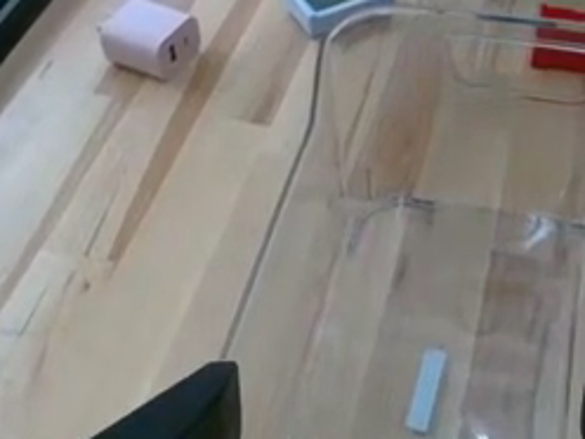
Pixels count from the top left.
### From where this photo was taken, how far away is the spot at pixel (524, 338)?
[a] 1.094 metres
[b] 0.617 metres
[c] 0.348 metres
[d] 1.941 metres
c

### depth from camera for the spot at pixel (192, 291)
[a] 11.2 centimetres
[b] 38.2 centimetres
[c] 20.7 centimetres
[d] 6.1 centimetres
b

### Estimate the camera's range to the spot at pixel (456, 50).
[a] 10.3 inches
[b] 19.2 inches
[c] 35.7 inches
b

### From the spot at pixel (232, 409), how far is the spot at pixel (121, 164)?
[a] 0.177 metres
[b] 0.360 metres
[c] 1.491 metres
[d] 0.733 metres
b

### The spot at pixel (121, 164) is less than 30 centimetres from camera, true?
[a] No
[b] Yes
a

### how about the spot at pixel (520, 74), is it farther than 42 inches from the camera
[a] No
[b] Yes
a

